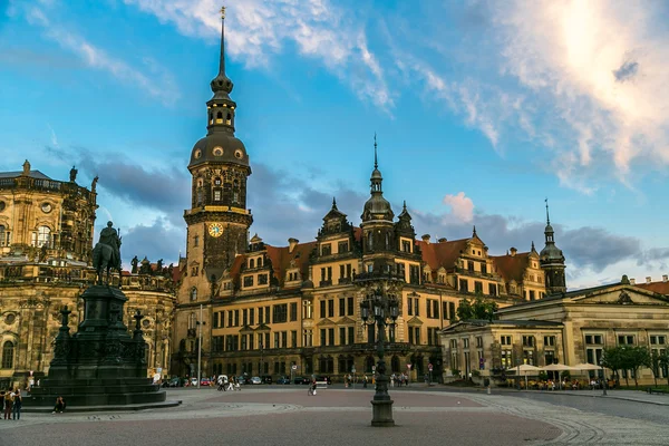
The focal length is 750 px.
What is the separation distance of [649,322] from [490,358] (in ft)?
60.9

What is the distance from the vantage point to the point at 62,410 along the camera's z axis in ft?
114

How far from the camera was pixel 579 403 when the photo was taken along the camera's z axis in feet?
142

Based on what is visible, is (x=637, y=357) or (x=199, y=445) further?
(x=637, y=357)

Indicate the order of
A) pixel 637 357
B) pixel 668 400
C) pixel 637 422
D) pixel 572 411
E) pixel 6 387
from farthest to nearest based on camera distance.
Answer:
pixel 6 387 → pixel 637 357 → pixel 668 400 → pixel 572 411 → pixel 637 422

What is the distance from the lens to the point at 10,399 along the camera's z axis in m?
31.9

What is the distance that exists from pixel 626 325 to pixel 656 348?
4.15 meters

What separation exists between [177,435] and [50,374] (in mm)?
17889

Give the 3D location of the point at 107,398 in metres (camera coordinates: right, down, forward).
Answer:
(-11.26, 8.71, 37.16)

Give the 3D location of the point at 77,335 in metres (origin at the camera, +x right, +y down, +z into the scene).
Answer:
(-13.59, 5.93, 39.59)

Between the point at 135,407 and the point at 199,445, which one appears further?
the point at 135,407

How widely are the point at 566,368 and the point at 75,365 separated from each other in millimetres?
42897

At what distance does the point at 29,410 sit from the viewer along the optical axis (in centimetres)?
3591

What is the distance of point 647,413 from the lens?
33688mm

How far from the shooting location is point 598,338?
247ft

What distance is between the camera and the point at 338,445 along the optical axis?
20.5 m

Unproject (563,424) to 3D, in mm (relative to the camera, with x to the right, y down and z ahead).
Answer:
(8464, 7434, 27656)

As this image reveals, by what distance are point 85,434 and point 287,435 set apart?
6.60 metres

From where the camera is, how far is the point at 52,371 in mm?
38375

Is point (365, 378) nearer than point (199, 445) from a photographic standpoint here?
No

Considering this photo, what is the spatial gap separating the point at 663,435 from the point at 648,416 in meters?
9.40

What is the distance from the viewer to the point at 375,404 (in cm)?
2695

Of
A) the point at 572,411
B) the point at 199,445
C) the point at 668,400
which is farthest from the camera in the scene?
the point at 668,400
